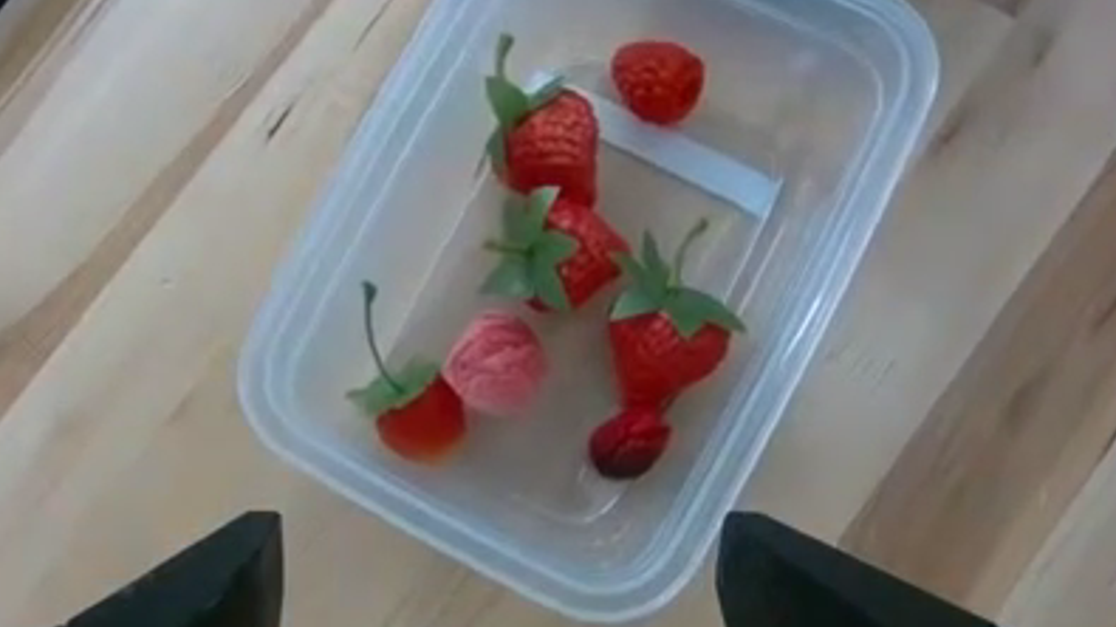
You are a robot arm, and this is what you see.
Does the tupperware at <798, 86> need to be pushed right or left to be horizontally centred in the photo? Left
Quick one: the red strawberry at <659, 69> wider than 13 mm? Yes
